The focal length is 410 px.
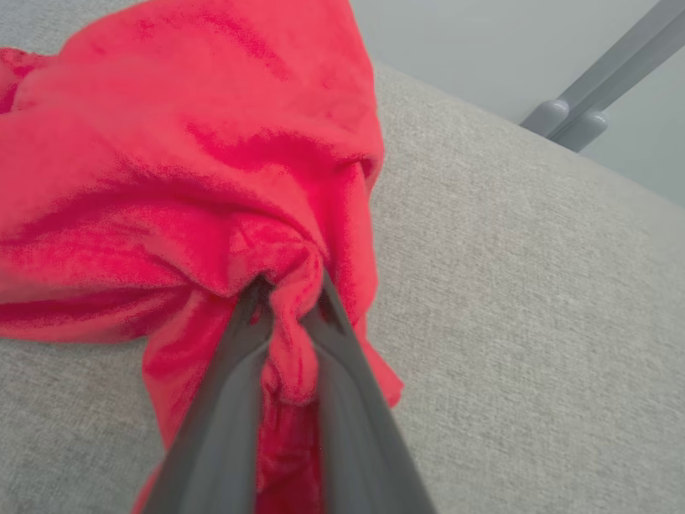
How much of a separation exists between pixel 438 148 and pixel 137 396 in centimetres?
20.8

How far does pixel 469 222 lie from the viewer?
0.751ft

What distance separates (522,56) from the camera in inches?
20.83

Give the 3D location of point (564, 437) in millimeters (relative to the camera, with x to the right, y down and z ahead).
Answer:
(94, 77, 189)

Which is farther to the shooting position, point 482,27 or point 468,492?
point 482,27

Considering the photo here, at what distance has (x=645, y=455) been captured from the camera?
0.202 meters

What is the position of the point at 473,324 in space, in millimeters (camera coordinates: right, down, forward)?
(58, 30, 197)

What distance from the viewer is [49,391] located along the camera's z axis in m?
0.121

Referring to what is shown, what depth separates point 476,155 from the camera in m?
0.265

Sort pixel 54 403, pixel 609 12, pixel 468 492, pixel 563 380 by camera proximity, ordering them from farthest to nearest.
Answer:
pixel 609 12 → pixel 563 380 → pixel 468 492 → pixel 54 403

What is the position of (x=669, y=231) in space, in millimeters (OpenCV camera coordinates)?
(221, -17, 309)

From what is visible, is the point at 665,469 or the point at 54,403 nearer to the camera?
the point at 54,403

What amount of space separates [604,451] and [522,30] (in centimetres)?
47.8

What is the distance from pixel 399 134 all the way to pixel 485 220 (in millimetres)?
68

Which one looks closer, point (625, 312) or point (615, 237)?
point (625, 312)

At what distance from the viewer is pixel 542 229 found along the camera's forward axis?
0.251 meters

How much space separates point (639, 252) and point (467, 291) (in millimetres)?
146

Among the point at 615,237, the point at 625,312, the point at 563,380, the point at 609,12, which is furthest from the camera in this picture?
the point at 609,12

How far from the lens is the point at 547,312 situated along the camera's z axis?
219 mm

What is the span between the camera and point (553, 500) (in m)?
0.174

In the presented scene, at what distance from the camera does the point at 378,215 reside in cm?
20.6

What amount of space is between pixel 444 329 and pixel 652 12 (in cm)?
49.5

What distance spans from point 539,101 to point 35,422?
2.088ft
